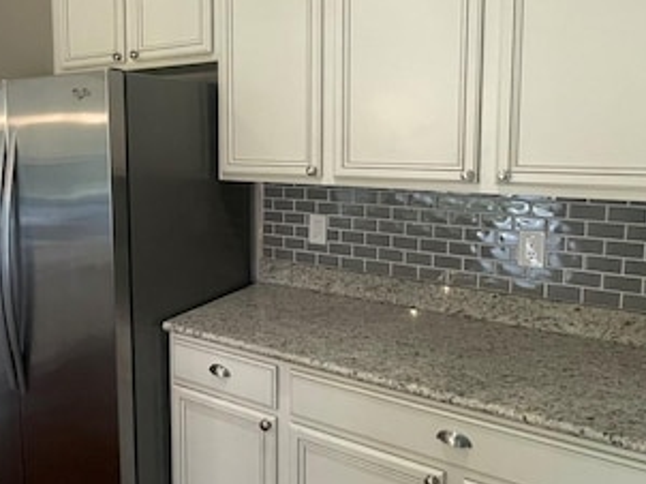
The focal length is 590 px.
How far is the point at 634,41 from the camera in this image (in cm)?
147

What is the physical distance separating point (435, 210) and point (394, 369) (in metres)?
0.66

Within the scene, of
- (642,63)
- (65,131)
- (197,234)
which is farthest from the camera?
(197,234)

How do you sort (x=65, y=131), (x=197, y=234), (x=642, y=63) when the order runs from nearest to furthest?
1. (x=642, y=63)
2. (x=65, y=131)
3. (x=197, y=234)

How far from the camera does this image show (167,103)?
6.13ft

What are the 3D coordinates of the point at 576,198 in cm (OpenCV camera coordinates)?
(68, -13, 171)

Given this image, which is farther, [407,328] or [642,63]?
[407,328]

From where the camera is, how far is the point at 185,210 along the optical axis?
1.99m

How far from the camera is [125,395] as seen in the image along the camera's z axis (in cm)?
186

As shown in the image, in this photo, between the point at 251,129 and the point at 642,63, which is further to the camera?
the point at 251,129

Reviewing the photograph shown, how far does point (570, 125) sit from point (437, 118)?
0.34 metres

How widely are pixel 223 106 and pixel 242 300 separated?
72cm

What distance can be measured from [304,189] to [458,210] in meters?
0.60

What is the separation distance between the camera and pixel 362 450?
170cm

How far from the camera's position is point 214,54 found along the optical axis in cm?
204

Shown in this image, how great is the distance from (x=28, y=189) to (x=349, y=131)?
1077 mm

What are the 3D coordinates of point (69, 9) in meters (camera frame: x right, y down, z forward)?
(-1.09, -1.00, 2.31)

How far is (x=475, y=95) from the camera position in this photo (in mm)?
1653

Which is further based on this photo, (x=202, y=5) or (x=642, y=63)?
(x=202, y=5)

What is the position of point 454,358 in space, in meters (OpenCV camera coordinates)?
(0.35, 0.31, 1.72)

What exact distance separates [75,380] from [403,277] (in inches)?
46.6

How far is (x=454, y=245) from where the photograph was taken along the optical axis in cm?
208

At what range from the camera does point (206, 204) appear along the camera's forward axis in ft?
6.87
